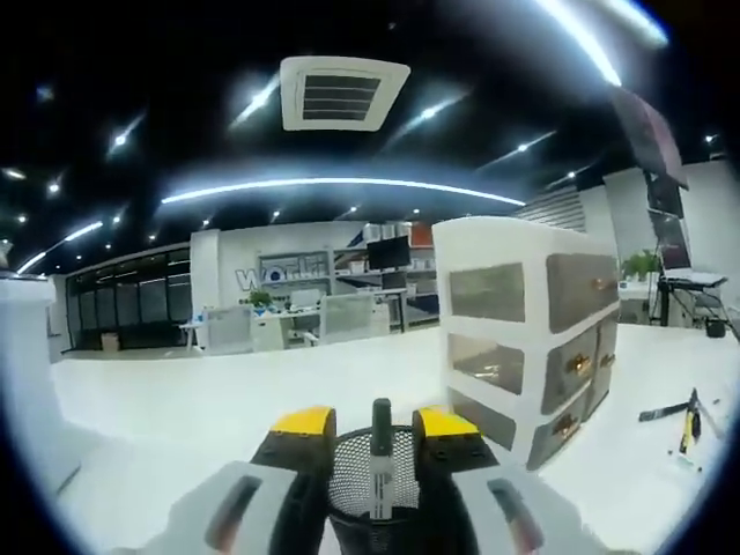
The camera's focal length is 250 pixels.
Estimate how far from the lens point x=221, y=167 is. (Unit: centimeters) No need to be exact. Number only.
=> 247
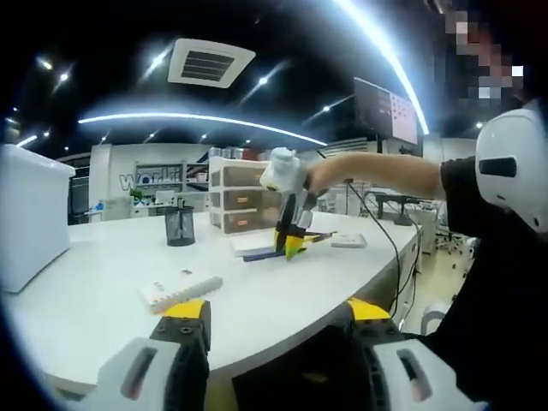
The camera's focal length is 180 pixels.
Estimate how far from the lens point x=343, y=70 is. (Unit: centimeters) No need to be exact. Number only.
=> 198
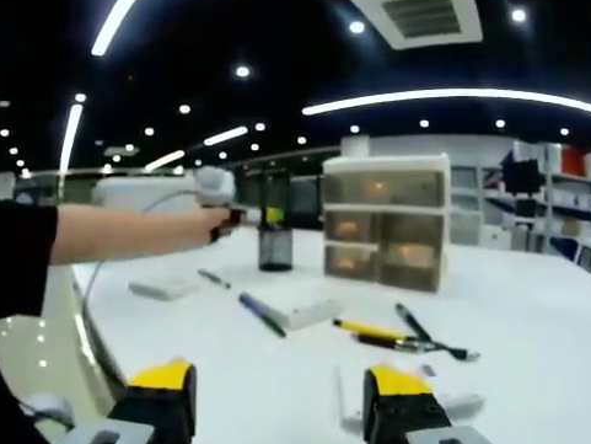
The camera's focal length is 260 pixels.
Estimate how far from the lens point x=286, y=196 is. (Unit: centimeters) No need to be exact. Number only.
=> 558
